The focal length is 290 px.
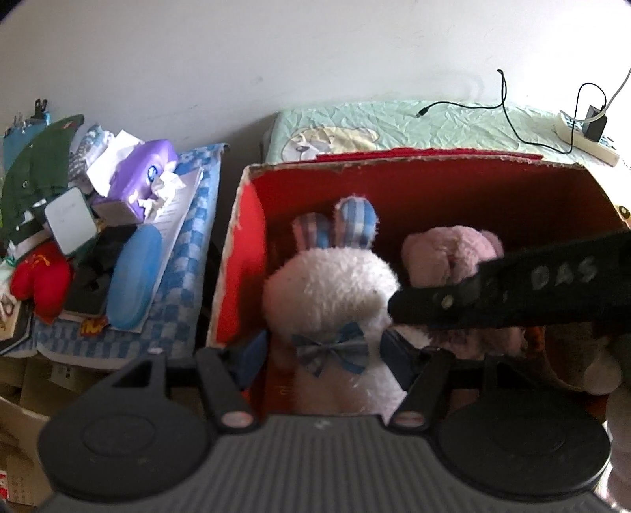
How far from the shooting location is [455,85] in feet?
1.538

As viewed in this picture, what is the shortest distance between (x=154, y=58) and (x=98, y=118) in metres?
0.209

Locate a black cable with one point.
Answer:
[503,105]

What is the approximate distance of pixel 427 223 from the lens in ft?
0.760

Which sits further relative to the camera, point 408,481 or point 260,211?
point 260,211

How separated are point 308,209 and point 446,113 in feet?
1.366

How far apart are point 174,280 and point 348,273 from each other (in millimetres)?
254

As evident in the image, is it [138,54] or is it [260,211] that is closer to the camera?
[260,211]

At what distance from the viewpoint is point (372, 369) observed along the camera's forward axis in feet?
0.444

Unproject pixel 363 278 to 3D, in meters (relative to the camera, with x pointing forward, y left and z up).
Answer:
(0.150, -0.020, -0.009)

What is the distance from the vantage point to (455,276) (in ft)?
0.519

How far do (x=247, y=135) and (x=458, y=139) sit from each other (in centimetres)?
41.1

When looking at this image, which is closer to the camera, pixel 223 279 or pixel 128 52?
pixel 223 279

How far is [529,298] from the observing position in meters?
0.067

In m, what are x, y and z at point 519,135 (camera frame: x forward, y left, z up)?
(0.417, -0.360, 0.234)

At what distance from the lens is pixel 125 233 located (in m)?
0.369

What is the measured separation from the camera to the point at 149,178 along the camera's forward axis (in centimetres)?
38.5

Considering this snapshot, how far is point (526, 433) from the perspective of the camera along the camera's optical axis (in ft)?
0.155
